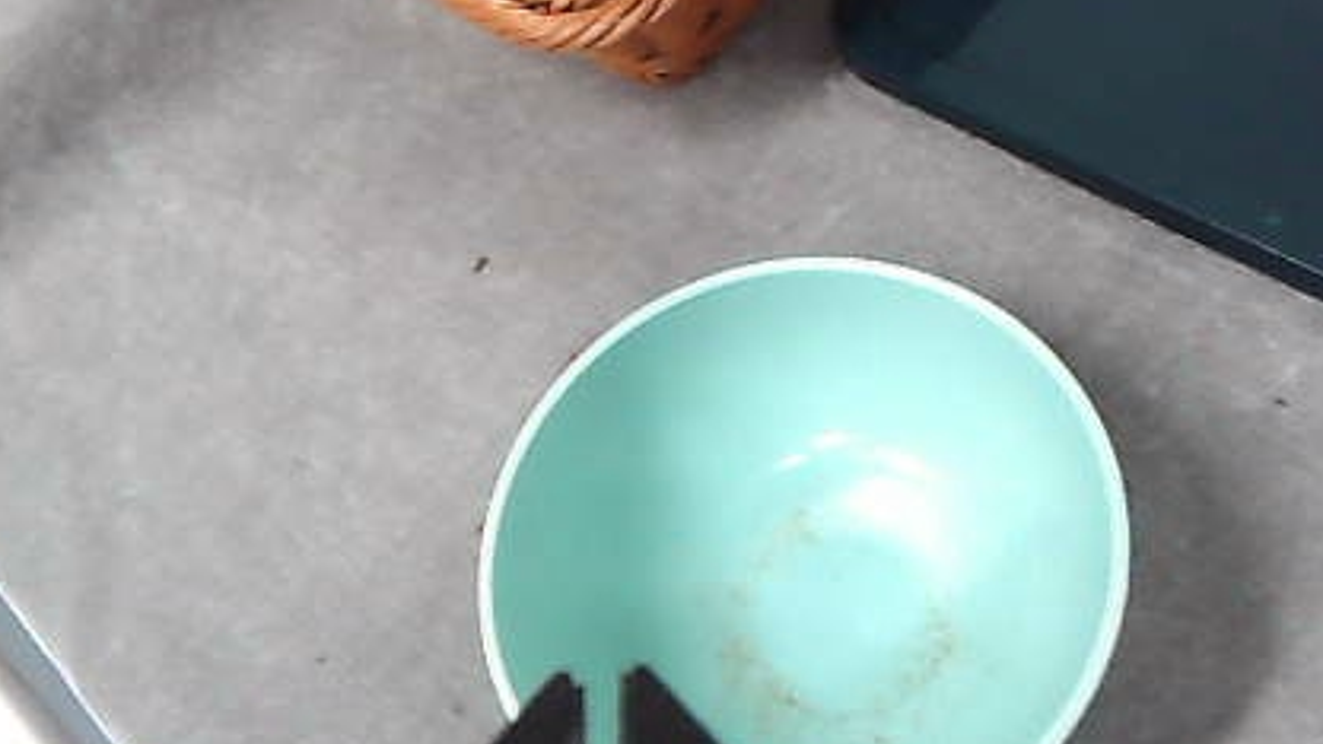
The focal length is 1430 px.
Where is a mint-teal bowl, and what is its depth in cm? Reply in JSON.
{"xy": [812, 491], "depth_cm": 31.5}
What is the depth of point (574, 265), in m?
0.375
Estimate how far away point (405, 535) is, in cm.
35.5
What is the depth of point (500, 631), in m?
0.258
